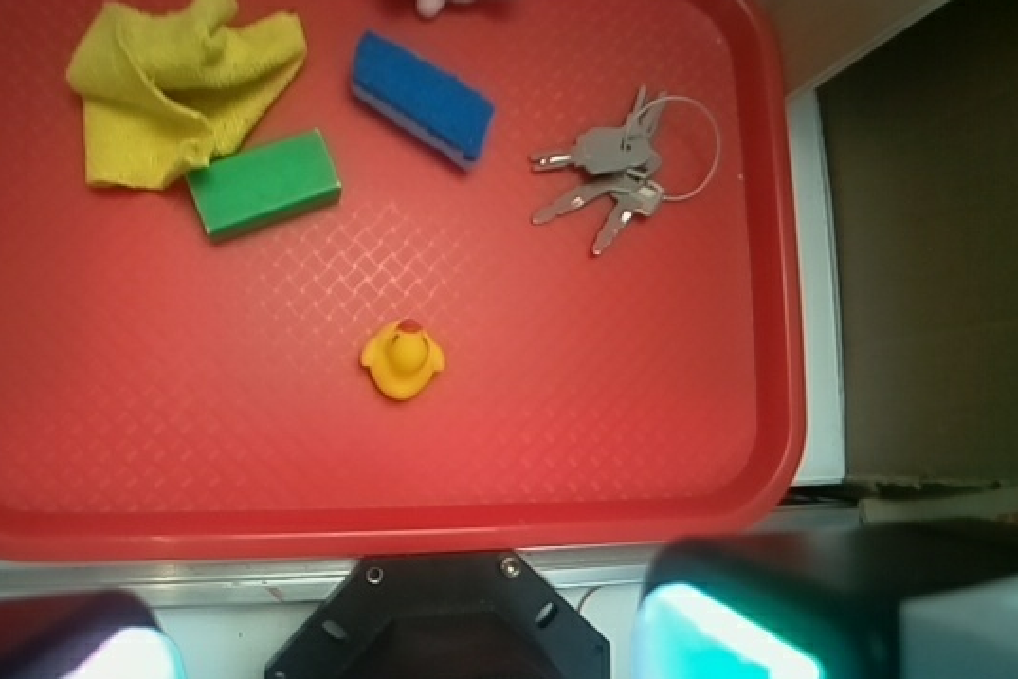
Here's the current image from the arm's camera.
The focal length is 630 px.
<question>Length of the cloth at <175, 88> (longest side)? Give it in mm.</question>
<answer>around 91 mm</answer>
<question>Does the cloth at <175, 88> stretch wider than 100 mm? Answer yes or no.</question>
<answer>no</answer>
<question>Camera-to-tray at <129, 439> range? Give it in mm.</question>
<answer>around 257 mm</answer>
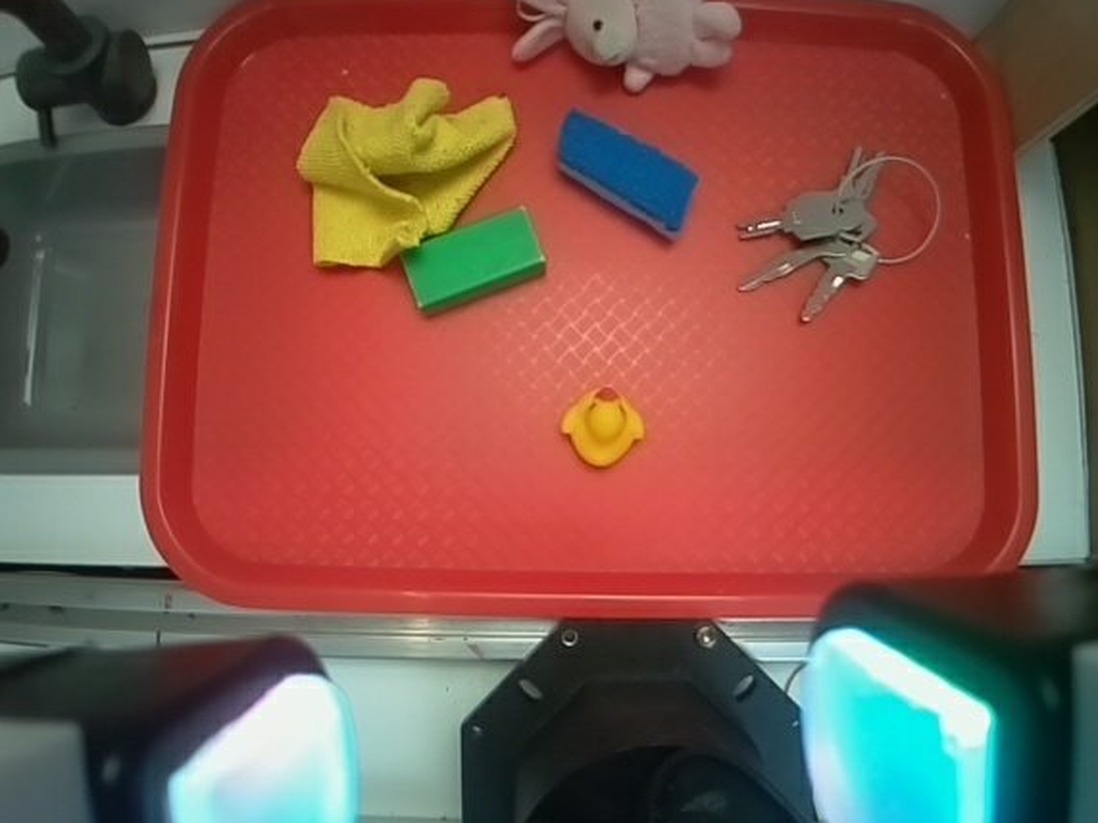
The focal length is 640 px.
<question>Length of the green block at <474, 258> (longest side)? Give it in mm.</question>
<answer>around 59 mm</answer>
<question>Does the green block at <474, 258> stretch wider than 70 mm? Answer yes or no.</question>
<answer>no</answer>
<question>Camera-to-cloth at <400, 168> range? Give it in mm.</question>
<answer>around 263 mm</answer>
